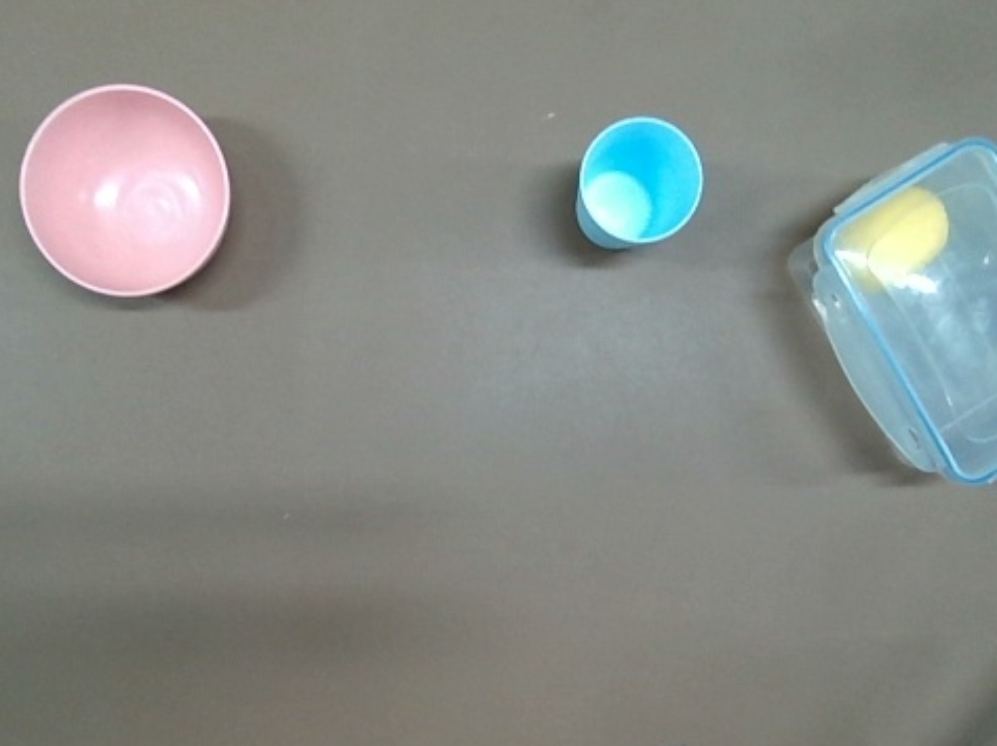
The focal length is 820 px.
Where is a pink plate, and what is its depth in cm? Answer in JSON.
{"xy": [123, 182], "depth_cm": 55.5}
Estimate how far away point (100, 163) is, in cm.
54.6
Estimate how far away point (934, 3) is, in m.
0.58
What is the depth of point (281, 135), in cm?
57.3
